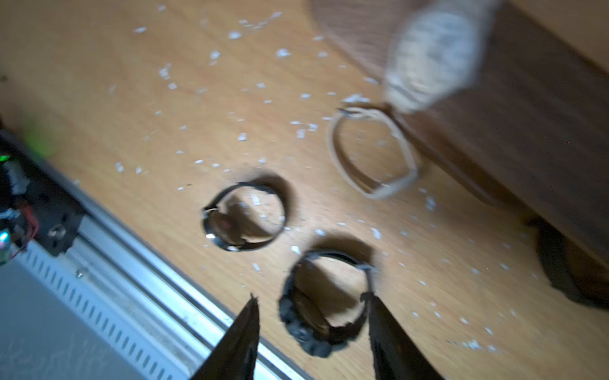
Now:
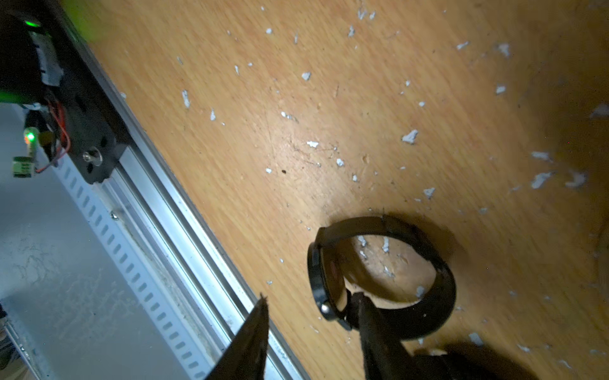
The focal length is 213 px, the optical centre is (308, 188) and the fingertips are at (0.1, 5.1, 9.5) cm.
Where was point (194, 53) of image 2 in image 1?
[120, 137]
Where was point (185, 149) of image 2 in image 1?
[126, 200]
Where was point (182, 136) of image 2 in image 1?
[122, 192]
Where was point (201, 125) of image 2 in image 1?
[132, 179]
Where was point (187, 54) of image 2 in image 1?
[116, 139]
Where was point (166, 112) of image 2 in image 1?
[108, 181]
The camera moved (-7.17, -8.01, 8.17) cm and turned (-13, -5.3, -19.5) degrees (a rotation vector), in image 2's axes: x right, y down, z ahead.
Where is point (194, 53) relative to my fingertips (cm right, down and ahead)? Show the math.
Same point in image 1: (120, 137)
Lens distortion: small, but non-square pixels can throw off triangulation
Estimated depth ≈ 14.3 cm
Right of the camera ≈ -7.6 cm
Down from the camera ≈ -8.5 cm
From the fingertips = (right, down, depth) − fingertips = (-7.6, -8.5, 14.3) − (0.1, 5.1, 9.5) = (-7.7, -13.6, 4.8) cm
If I closed now, would that point be between the fingertips? no
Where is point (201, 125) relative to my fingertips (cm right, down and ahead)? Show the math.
Same point in image 1: (132, 179)
Lens distortion: small, but non-square pixels can throw off triangulation
Estimated depth ≈ 15.4 cm
Right of the camera ≈ -7.7 cm
Down from the camera ≈ -4.2 cm
From the fingertips = (right, down, depth) − fingertips = (-7.7, -4.2, 15.4) − (0.1, 5.1, 9.5) = (-7.8, -9.3, 5.9) cm
If I closed now, would that point be between the fingertips? no
